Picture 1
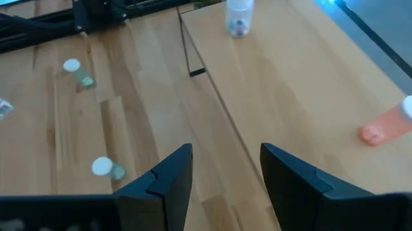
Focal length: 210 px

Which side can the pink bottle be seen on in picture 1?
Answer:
right
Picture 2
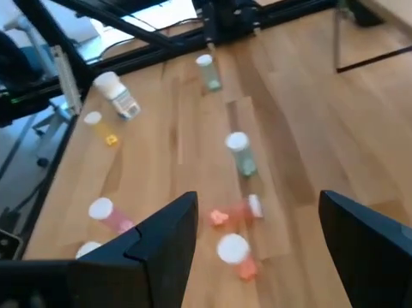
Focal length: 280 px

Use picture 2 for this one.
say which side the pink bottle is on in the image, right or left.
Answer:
left
